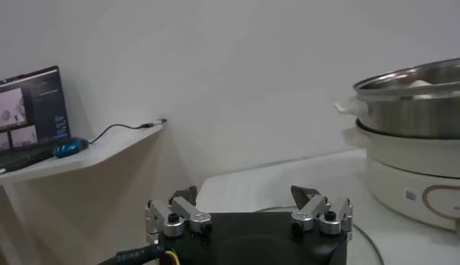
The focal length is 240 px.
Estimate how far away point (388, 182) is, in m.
0.40
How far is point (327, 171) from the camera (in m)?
0.62
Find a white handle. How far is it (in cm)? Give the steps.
Position in the image: (355, 108)
Endpoints: (335, 103), (368, 109)
Size in pixels = sqrt((368 - 335)^2 + (109 - 103)^2) = 34 px
True size: about 6.3 cm
Distance = focal length * true size / size in pixels = 240 * 6.3 / 34 = 44.5 cm
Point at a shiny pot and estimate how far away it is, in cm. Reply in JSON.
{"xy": [405, 105], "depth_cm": 32.9}
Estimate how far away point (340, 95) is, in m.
0.69
